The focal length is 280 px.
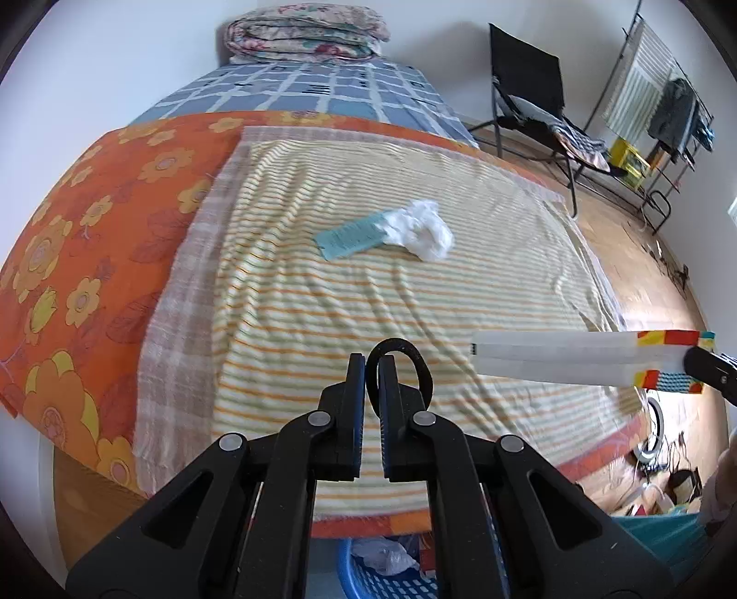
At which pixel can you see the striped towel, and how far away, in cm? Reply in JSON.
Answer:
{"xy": [368, 300], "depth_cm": 25.4}

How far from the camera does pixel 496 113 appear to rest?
1084 mm

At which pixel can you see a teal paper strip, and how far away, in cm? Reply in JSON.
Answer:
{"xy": [349, 237], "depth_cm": 28.4}

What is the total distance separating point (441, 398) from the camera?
0.22 meters

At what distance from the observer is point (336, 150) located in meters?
0.39

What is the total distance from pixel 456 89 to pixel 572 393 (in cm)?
185.7

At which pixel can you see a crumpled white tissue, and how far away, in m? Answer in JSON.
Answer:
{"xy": [422, 227], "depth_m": 0.274}

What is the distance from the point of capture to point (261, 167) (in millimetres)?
325

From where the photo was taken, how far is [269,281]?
0.794 feet

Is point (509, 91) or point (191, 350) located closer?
point (191, 350)

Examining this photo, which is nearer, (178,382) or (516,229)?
(178,382)

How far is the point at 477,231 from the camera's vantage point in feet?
1.14

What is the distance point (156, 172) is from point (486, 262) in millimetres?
499

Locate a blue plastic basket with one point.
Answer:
(382, 575)

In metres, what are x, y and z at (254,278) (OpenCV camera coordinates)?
(-0.103, -0.012, 0.240)

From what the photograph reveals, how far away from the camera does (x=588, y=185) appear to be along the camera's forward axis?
1.54 m

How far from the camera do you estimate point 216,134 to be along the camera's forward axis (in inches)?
15.88

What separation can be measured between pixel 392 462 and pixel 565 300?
0.37 metres

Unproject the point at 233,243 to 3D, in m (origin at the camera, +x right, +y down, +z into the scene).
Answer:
(-0.135, -0.047, 0.256)

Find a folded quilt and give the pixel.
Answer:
(303, 32)

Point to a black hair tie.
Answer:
(408, 363)

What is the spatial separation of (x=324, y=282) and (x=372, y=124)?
1.367 ft

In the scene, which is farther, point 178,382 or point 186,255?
point 186,255
